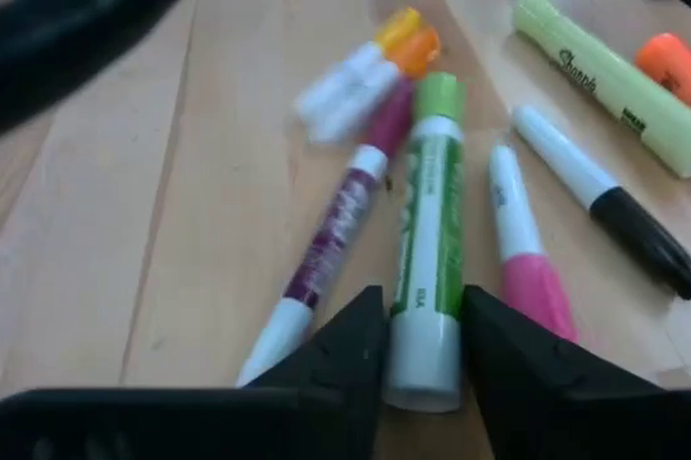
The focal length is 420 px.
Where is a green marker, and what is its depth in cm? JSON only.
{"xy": [426, 244], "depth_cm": 10.5}
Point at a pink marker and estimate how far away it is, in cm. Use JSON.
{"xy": [523, 250], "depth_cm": 11.4}
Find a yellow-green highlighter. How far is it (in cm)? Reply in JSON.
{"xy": [612, 87], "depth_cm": 16.4}
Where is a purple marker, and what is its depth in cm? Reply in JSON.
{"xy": [337, 231], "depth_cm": 12.2}
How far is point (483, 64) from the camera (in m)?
0.19
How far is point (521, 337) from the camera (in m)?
0.07
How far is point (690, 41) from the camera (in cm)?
21.2
